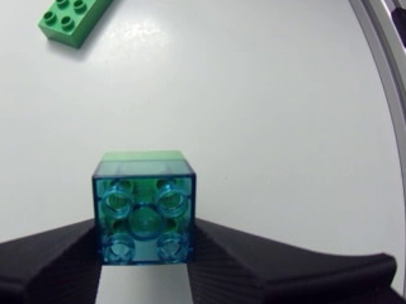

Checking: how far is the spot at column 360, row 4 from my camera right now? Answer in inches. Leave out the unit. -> 7.8
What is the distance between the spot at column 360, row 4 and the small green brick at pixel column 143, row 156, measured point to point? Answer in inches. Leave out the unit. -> 8.9
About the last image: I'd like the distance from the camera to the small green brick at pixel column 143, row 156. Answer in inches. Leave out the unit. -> 4.3
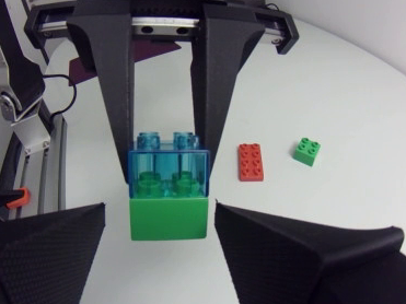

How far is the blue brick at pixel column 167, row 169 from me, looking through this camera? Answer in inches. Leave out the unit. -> 3.9
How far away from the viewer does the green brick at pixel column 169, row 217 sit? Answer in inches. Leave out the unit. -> 3.8
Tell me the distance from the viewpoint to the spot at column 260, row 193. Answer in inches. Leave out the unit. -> 12.4
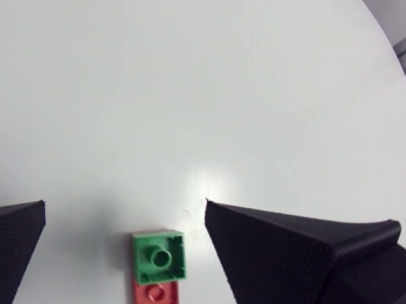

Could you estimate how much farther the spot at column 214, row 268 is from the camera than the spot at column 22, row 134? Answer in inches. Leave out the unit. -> 1.4
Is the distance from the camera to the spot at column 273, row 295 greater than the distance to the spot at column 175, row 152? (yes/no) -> No.
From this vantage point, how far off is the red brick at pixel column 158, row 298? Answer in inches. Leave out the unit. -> 6.6
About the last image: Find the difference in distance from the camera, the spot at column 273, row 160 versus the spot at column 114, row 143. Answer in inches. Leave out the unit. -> 1.9
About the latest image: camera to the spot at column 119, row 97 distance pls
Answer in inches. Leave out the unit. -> 7.7
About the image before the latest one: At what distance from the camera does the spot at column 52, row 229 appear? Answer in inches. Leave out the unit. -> 2.3
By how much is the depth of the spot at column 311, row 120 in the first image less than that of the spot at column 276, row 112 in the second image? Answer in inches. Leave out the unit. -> 9.8
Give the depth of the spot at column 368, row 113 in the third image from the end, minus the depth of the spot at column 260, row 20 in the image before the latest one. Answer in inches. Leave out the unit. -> 2.2
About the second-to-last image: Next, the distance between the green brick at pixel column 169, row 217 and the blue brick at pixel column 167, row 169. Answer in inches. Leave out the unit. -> 0.8
